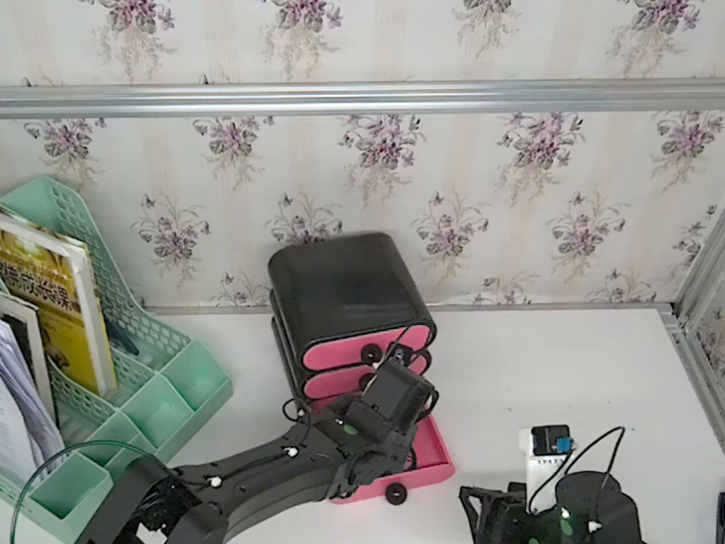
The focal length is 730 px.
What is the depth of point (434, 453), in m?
1.027
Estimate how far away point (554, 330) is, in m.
1.223
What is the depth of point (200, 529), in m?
0.521
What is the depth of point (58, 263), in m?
0.919
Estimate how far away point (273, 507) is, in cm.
61.5
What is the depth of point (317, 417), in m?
0.719
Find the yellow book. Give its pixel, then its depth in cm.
(46, 268), 94.1 cm
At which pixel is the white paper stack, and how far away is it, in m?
(12, 425), 0.882 m
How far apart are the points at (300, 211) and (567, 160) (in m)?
0.405
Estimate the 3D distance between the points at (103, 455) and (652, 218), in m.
0.905
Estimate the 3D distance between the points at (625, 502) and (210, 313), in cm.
80.6
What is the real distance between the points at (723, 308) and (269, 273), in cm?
75.0
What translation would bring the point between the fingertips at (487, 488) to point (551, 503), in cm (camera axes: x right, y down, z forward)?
1.6, -1.4, -18.4
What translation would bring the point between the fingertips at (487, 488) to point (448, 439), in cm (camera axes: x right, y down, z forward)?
-0.9, -4.0, 20.6
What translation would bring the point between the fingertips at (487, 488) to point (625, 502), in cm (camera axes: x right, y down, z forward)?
6.7, -2.2, -22.5
